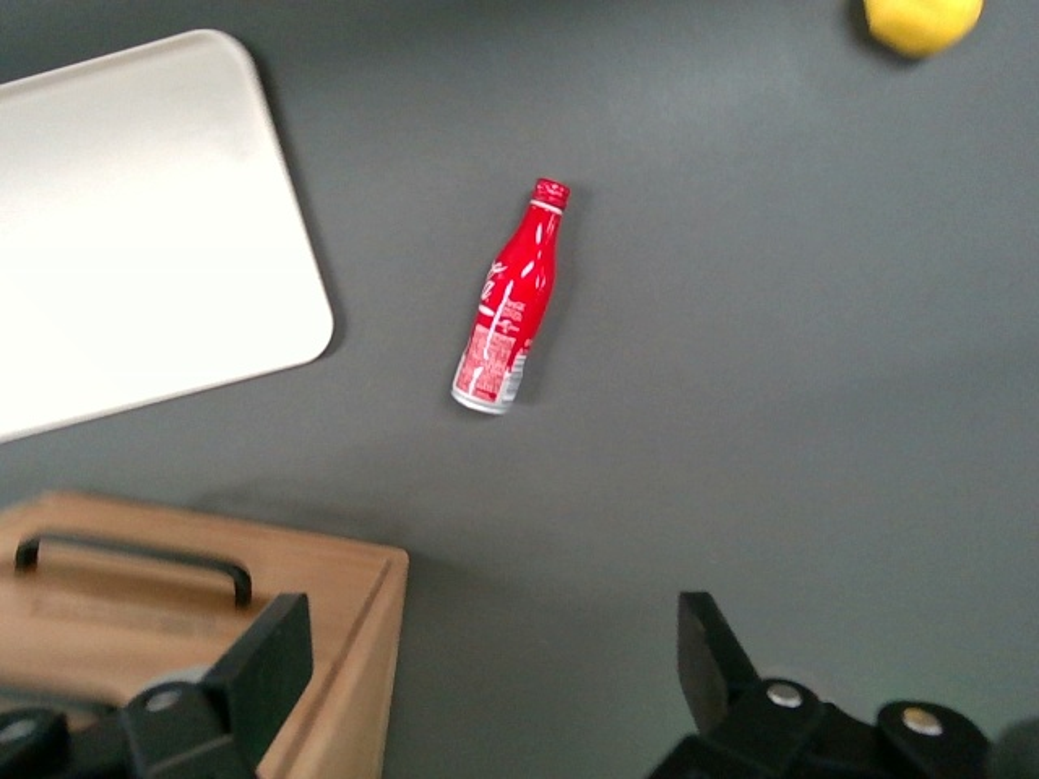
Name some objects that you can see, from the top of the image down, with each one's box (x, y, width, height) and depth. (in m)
- white tray: [0, 31, 333, 410]; 0.519 m
- red bottle: [451, 179, 119, 235]; 0.493 m
- wooden box: [0, 493, 407, 286]; 0.401 m

